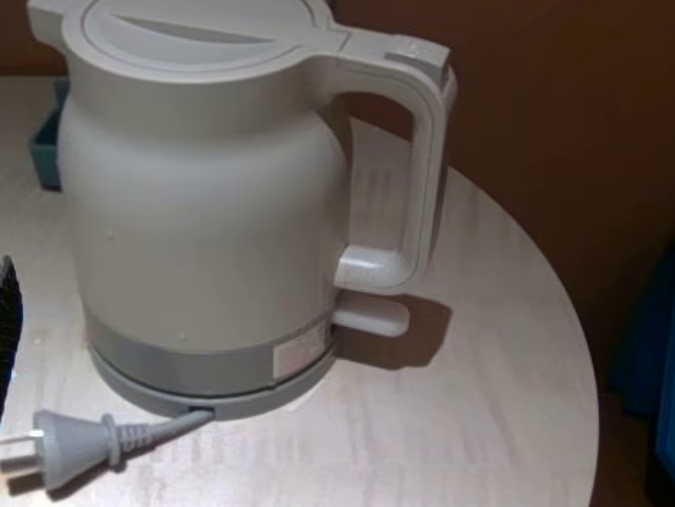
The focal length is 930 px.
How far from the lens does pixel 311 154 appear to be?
0.373 metres

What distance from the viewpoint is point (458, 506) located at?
0.391 m

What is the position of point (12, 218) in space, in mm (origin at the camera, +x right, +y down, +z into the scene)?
(-193, -20, 551)

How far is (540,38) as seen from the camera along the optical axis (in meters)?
0.723

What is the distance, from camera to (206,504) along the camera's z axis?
392mm

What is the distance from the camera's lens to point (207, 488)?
0.399 m

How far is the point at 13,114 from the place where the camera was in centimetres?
64.2

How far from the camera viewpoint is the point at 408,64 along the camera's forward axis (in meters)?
0.368

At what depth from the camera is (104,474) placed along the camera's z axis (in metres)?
0.403

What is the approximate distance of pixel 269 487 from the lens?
1.309ft

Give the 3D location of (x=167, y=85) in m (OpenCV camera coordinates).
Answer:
(-0.061, -0.059, 0.336)

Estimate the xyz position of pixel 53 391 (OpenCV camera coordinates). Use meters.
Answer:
(-0.139, 0.067, 0.448)
